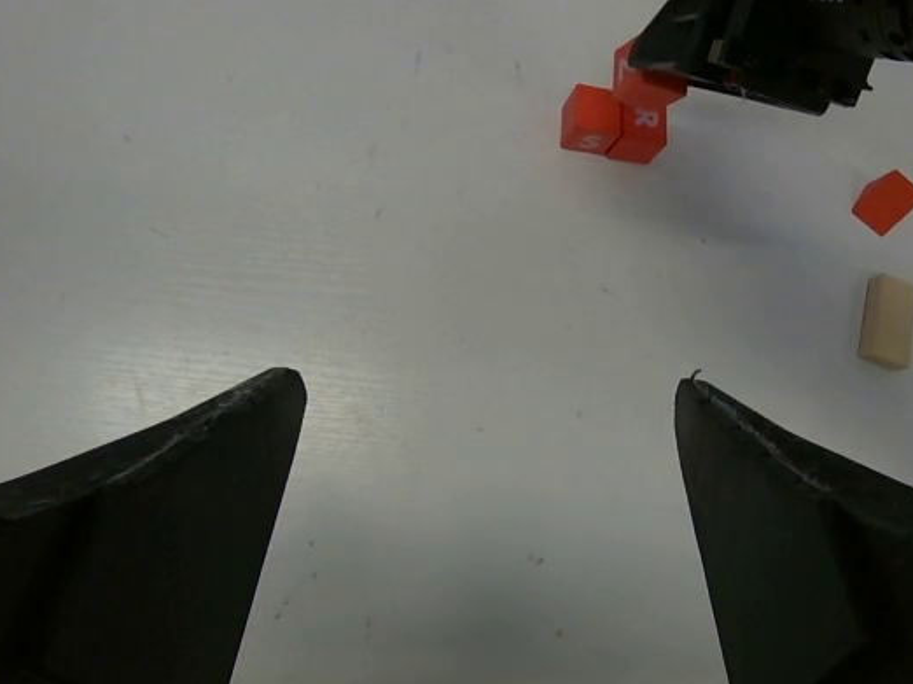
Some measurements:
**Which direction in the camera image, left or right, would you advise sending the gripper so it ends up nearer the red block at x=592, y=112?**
right

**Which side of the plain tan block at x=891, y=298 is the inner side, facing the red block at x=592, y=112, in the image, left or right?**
left

